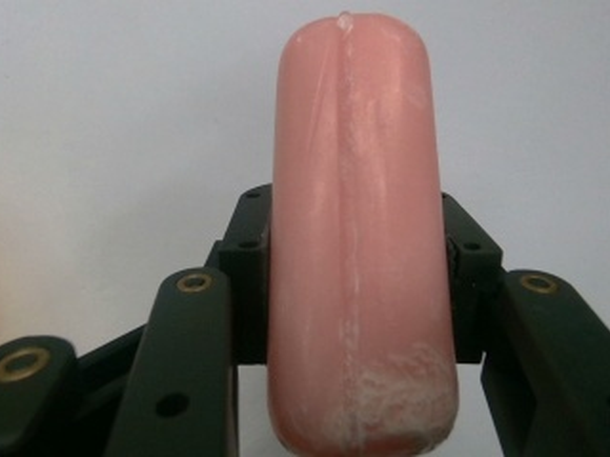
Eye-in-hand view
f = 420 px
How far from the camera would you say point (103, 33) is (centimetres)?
21.9
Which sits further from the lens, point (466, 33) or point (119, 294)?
point (466, 33)
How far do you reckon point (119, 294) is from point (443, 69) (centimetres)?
19.0
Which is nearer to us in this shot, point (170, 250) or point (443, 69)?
point (170, 250)
